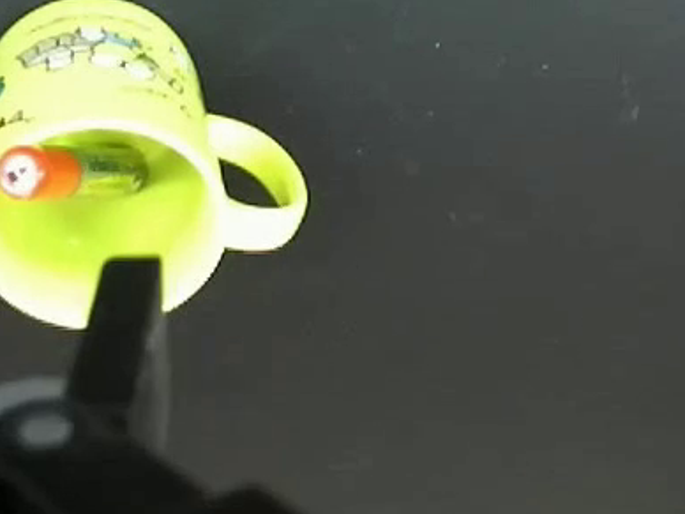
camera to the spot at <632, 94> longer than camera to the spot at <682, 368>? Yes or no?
no

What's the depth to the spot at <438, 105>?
about 0.541 m

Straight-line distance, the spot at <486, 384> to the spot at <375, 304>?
about 0.081 m

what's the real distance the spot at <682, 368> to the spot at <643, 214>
about 0.104 m

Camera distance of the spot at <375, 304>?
about 0.601 m

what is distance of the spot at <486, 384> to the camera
about 0.644 m

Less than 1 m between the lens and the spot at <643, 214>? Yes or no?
yes

